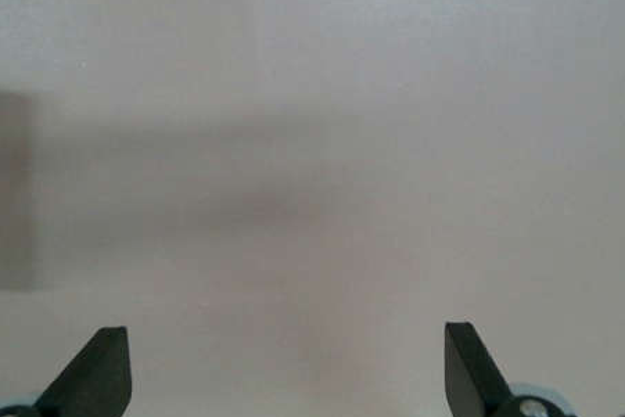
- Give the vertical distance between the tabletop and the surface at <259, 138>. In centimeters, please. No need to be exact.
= 0
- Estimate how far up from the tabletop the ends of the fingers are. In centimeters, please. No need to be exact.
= 46
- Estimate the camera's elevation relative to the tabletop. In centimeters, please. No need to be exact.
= 61
